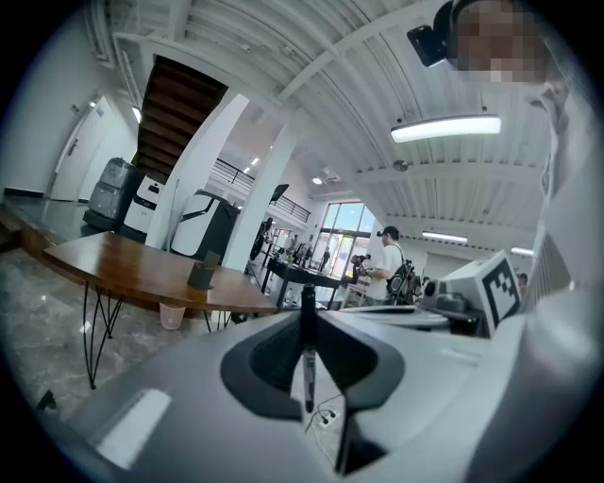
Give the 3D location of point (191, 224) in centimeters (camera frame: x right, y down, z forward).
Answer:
(-133.6, -19.5, 141.3)

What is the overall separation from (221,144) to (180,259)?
3.199m

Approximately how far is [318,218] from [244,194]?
4278mm

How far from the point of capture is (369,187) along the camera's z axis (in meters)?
2.811

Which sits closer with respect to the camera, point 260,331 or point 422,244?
point 260,331

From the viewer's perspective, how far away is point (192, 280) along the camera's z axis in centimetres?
51.2

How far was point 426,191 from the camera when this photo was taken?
2.141m

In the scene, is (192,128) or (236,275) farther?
(192,128)

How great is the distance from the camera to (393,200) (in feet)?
9.735

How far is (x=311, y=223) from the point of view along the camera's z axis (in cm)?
840.8

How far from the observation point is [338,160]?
221.7cm

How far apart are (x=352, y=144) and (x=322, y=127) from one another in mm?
543

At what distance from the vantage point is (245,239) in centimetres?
140.4

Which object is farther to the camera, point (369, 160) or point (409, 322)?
point (369, 160)

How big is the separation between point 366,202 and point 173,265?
11.087ft

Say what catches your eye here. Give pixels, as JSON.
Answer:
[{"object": "marker", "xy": [309, 367]}]

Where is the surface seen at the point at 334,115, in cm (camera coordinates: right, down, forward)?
(40.1, -169.1, 151.6)

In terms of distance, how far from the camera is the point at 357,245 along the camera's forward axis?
6.571 metres
